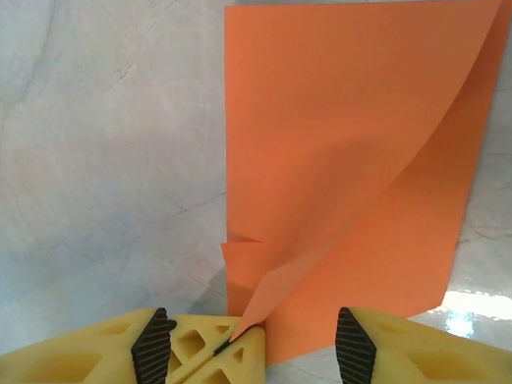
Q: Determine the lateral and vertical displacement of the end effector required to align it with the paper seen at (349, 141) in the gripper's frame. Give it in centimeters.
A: right 3.4 centimeters / up 2.6 centimeters
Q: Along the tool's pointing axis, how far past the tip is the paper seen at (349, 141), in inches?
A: 2.2 inches
